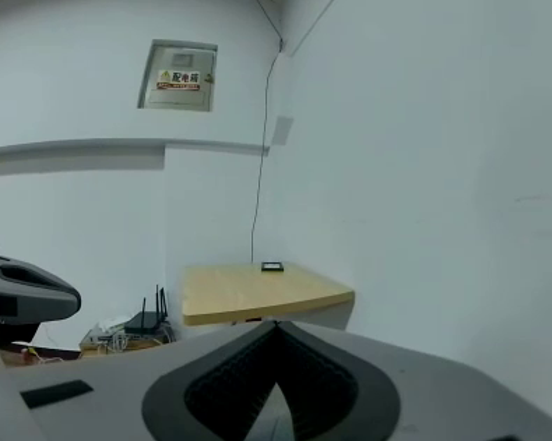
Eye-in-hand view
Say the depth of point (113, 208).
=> 1.130 m
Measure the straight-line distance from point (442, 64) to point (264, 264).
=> 1.105 m
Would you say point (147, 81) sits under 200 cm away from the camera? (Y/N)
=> Y
